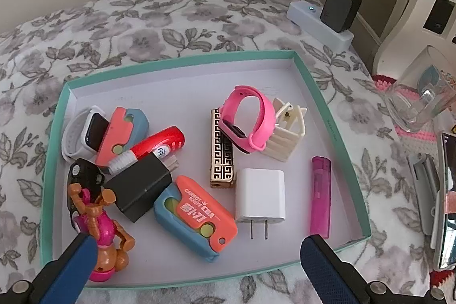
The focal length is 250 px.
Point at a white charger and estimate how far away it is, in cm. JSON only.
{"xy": [260, 203], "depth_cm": 19.4}
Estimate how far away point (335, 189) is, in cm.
22.2
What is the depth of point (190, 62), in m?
0.275
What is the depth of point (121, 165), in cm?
20.4
